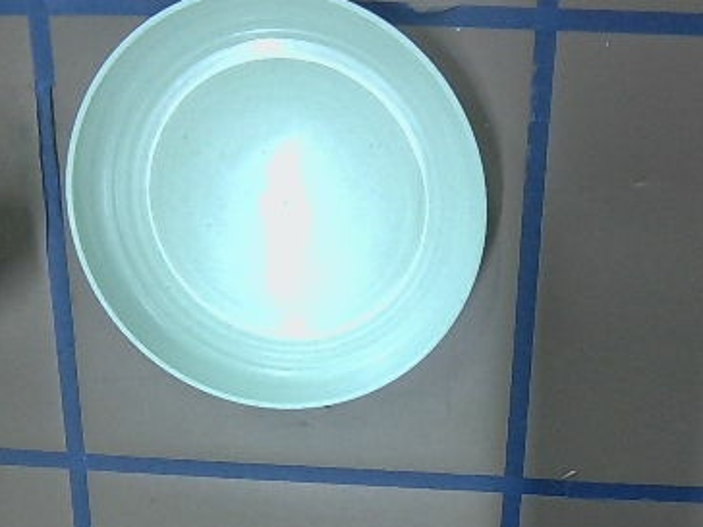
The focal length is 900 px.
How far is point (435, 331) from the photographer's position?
434 mm

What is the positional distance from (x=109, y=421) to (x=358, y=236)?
0.172 metres

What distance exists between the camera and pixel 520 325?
449 millimetres

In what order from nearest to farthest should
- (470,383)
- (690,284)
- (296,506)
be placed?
(690,284), (470,383), (296,506)

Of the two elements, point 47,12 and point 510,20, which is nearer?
point 510,20

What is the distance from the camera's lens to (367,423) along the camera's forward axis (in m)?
0.473

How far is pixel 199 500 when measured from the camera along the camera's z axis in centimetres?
49.8

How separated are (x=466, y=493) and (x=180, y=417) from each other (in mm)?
158

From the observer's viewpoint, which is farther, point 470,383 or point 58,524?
point 58,524

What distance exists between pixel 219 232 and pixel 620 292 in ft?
0.656

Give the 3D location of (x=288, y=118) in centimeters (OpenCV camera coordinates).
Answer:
(-2.9, -6.8, 43.7)

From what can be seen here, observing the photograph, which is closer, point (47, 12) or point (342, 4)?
point (342, 4)

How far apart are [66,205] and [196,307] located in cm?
8.1

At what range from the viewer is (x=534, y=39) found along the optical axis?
1.370ft

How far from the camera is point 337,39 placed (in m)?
0.417

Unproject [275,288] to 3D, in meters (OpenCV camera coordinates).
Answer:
(-0.038, 0.013, 0.456)

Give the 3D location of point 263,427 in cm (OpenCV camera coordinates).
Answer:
(-4.7, 8.7, 48.2)

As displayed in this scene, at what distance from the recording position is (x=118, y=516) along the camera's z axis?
508 mm

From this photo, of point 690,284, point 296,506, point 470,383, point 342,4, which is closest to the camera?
point 342,4

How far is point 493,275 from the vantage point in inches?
17.54

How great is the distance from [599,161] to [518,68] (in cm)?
5.8

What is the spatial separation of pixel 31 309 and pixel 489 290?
9.30 inches

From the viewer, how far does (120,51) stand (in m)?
0.421
